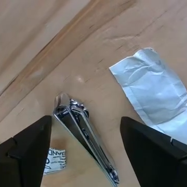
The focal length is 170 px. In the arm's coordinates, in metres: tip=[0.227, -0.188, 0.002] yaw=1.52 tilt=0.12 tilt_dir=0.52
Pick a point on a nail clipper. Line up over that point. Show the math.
Nail clipper: at (84, 138)
Spot straight below the gripper: (85, 124)
Gap right in the picture ≈ -0.002 m
Gap up in the picture ≈ -0.005 m
Picture right, in the arm's axes = (cos(yaw), sin(yaw)) = (cos(1.52), sin(1.52)) = (0.051, 0.999)
Picture up, in the arm's axes = (-sin(yaw), cos(yaw)) = (-0.999, 0.051)
Move = gap right × picture right + gap up × picture up = -0.002 × (0.051, 0.999) + (-0.005) × (-0.999, 0.051) = (0.005, -0.002) m
Target = tip + move = (0.227, -0.188) + (0.005, -0.002) = (0.232, -0.190) m
Length of the move = √(0.005² + (-0.002)²) = 0.005 m
Lined up before the move (within 0.02 m)? 0.005 < 0.02, so yes
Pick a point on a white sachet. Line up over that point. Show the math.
White sachet: at (162, 102)
Spot straight below the gripper: (85, 124)
Gap right in the picture ≈ 0.042 m
Gap up in the picture ≈ 0.018 m
Picture right, in the arm's axes = (cos(yaw), sin(yaw)) = (cos(1.52), sin(1.52)) = (0.051, 0.999)
Picture up, in the arm's axes = (-sin(yaw), cos(yaw)) = (-0.999, 0.051)
Move = gap right × picture right + gap up × picture up = 0.042 × (0.051, 0.999) + 0.018 × (-0.999, 0.051) = (-0.016, 0.043) m
Target = tip + move = (0.227, -0.188) + (-0.016, 0.043) = (0.211, -0.145) m
Length of the move = √((-0.016)² + 0.043²) = 0.046 m
Lined up before the move (within 0.02 m)? 0.046 ≥ 0.02, so no
